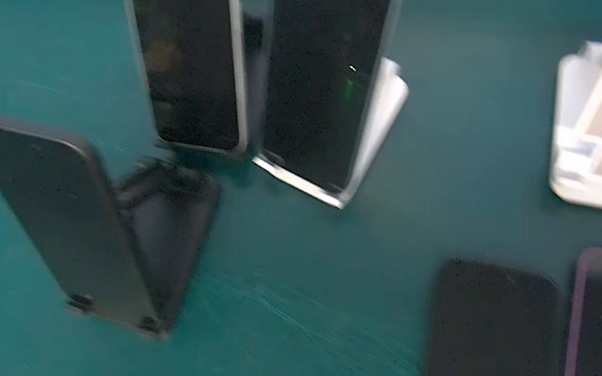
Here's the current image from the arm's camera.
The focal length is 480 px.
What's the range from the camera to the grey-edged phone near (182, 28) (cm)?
The camera is 29.9 centimetres from the grey-edged phone near (182, 28).

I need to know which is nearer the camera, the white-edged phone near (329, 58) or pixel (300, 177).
The white-edged phone near (329, 58), I think.

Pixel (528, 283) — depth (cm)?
31.0 centimetres or so.

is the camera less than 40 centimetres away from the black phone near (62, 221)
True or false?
true

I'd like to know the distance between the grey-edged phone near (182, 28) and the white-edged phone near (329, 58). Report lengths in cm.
About 9.5 centimetres.

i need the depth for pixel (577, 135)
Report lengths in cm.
I'd say 31.2 centimetres.

